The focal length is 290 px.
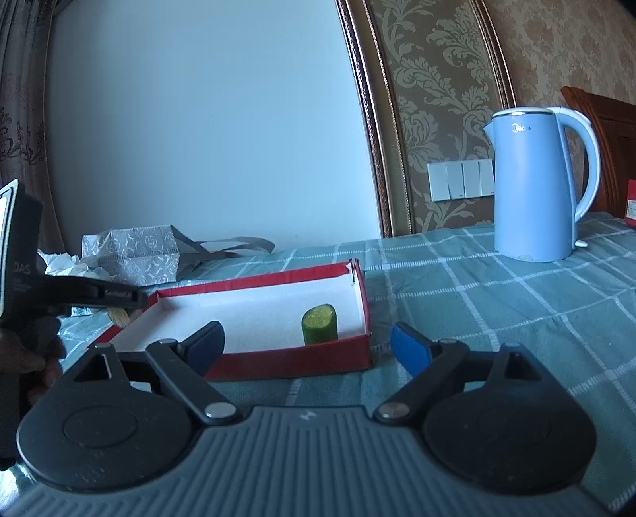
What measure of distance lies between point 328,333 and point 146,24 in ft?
3.709

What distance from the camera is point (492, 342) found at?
0.221m

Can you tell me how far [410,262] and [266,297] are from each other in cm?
22.9

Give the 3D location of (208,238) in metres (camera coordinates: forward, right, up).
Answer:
(0.855, -0.293, 0.045)

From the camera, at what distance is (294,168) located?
2.487 ft

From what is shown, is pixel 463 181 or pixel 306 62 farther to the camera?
pixel 306 62

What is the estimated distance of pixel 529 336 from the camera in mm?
208

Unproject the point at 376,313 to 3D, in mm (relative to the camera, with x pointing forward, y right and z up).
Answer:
(323, 79, -67)

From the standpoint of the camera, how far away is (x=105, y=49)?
72.5 centimetres

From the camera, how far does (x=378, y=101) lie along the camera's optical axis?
0.595 meters

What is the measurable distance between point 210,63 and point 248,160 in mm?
332

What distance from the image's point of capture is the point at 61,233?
95.4 centimetres

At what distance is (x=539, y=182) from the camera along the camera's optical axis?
1.060 ft

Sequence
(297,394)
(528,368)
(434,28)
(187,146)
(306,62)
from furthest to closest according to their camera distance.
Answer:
1. (187,146)
2. (306,62)
3. (434,28)
4. (297,394)
5. (528,368)

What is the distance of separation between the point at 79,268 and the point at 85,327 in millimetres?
137

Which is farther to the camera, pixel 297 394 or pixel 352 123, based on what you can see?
pixel 352 123

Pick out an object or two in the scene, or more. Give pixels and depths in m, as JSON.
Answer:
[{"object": "blue kettle", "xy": [536, 183], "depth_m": 0.326}]

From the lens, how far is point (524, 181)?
1.114ft
